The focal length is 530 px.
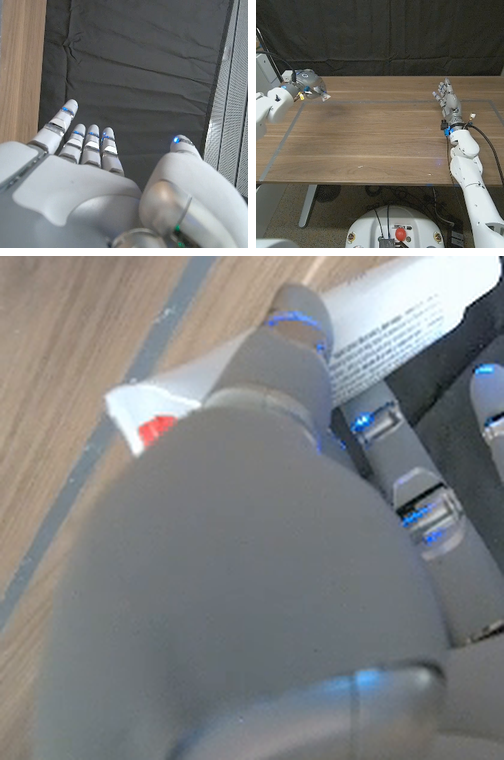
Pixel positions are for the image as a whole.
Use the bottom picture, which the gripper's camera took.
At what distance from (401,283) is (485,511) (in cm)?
51.4

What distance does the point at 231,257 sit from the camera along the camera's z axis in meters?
0.324

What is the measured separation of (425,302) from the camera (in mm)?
140

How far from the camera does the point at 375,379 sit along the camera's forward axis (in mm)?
147

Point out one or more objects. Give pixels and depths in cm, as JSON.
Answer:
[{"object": "toothpaste", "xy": [366, 312], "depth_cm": 13.7}]

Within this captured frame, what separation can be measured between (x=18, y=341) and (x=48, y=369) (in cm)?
2.7

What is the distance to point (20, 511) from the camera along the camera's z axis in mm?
402

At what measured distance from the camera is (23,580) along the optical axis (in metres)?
0.478

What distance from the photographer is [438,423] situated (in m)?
0.599

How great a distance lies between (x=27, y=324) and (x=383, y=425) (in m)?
0.207

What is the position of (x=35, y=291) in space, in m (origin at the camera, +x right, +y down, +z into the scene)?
(-0.097, -0.093, 0.272)

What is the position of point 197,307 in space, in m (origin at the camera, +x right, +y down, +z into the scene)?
(-0.030, -0.115, 0.342)

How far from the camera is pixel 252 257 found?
333 mm

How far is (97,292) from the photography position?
29.2cm

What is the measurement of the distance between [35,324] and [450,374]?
0.447 m
